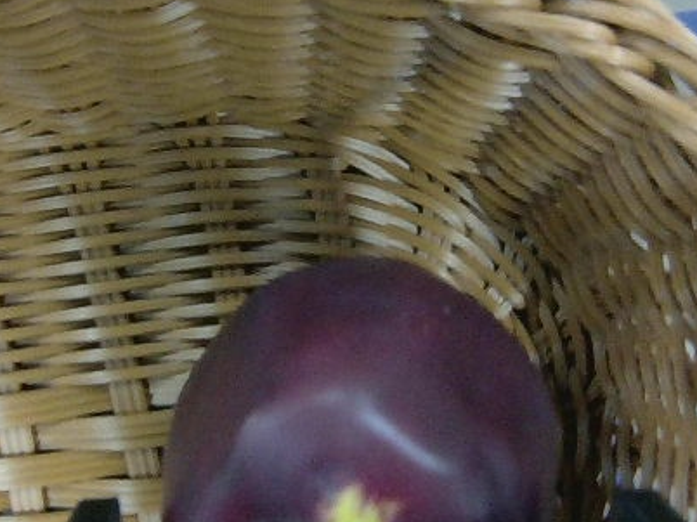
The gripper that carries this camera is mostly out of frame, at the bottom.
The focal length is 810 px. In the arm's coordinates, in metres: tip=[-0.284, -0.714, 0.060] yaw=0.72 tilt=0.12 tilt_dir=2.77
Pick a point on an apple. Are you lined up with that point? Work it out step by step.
Apple: at (363, 448)
Spot straight below the gripper: (362, 512)
Gap right in the image ≈ 0.000 m
Gap up in the image ≈ 0.018 m
Image right, in the arm's axes = (cos(yaw), sin(yaw)) = (cos(0.72), sin(0.72)) = (0.752, 0.659)
Image up, in the arm's axes = (-sin(yaw), cos(yaw)) = (-0.659, 0.752)
Move = gap right * image right + gap up * image up = 0.000 * (0.752, 0.659) + 0.018 * (-0.659, 0.752) = (-0.012, 0.014) m
New position = tip + move = (-0.284, -0.714) + (-0.012, 0.014) = (-0.296, -0.700) m
Distance to move = sqrt((-0.012)^2 + 0.014^2) = 0.018 m
Lined up (within 0.02 m)? 0.018 < 0.02, so yes
